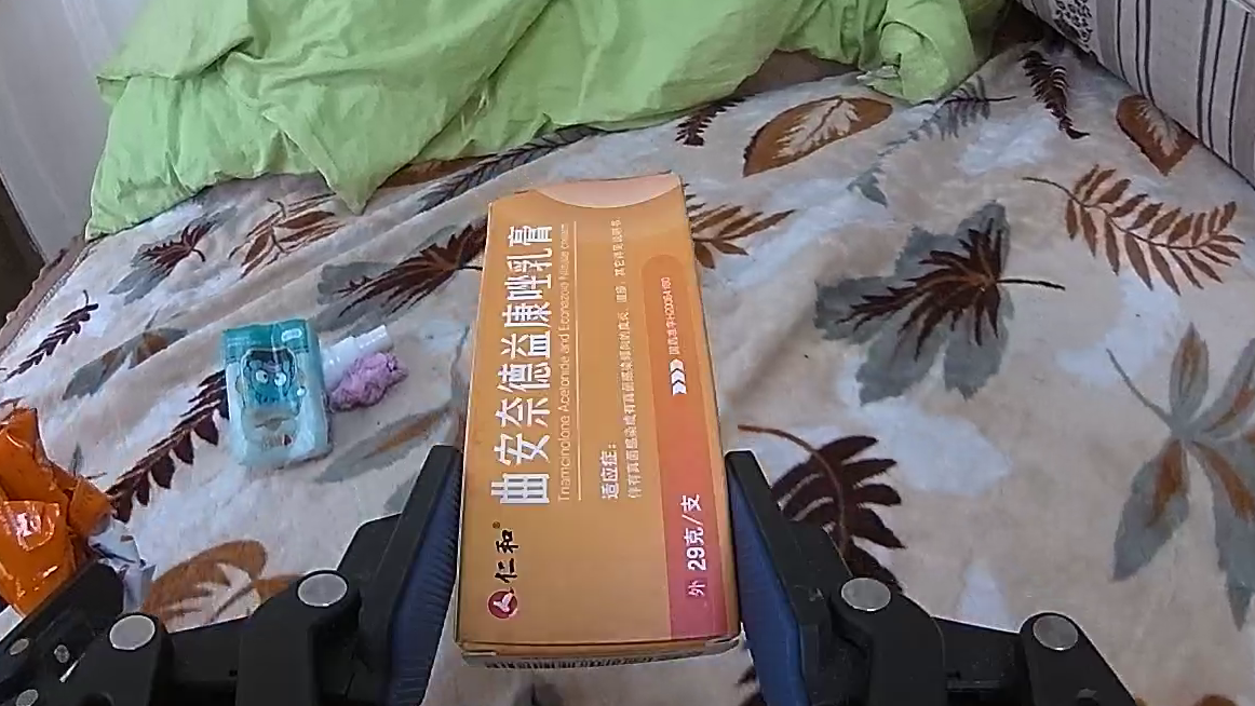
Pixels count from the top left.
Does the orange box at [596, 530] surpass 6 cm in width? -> Nope
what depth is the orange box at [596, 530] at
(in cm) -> 10.1 cm
